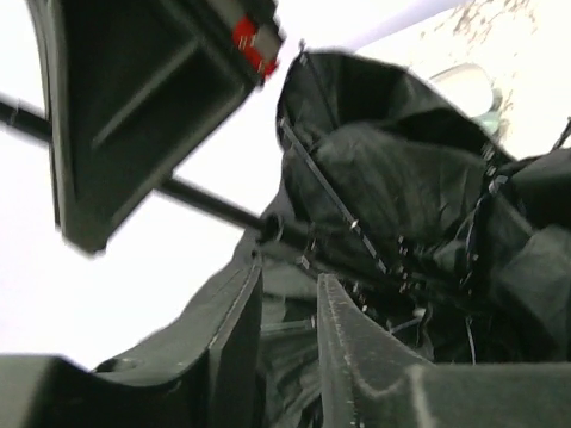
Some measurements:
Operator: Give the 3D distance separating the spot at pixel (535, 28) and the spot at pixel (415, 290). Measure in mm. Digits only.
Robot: 547
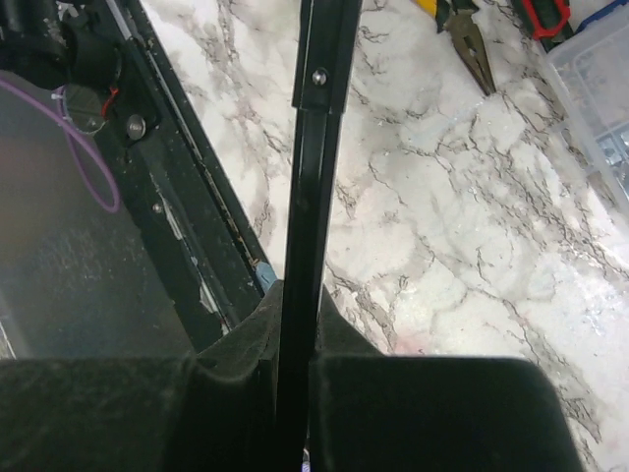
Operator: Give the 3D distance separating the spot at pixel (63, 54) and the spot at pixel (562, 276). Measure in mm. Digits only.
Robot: 513
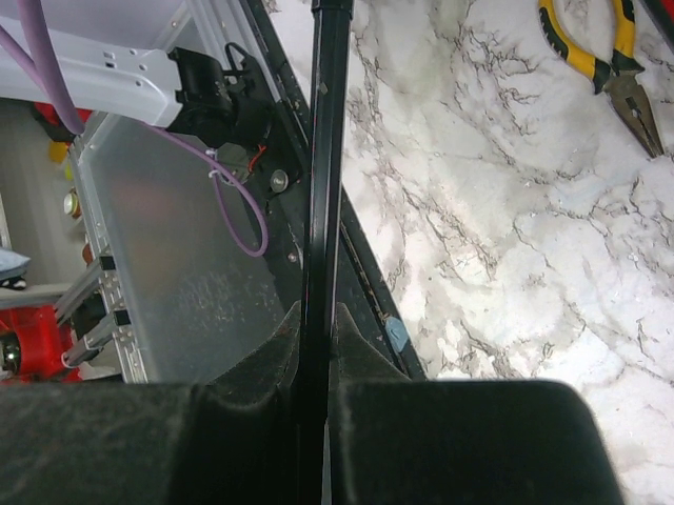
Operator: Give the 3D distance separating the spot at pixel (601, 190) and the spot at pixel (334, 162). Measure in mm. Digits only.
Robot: 326
